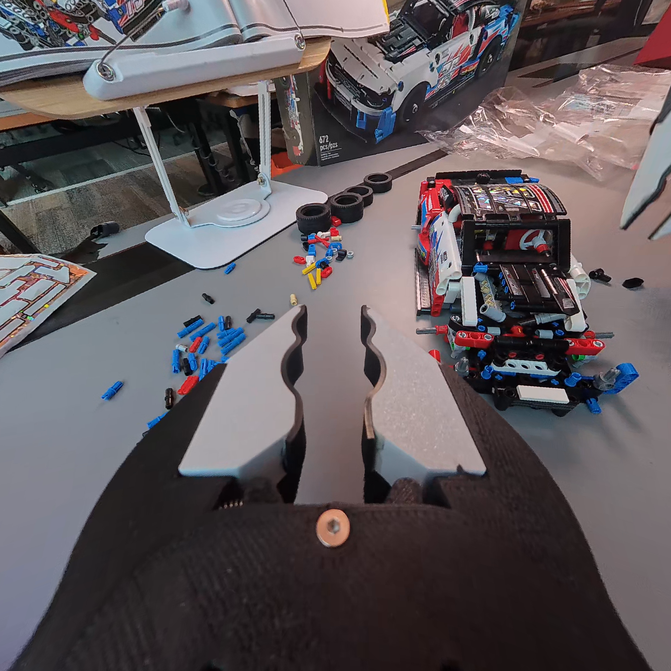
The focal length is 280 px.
which farther the spot at pixel (x=62, y=138) vs the spot at pixel (x=415, y=442) - the spot at pixel (x=62, y=138)
distance camera to the spot at pixel (x=670, y=153) - 18.2 centimeters
depth of the spot at pixel (x=562, y=478) - 15.4 centimeters
Euclidean the spot at pixel (x=670, y=153)–the spot at pixel (x=8, y=148) - 173.3 centimeters
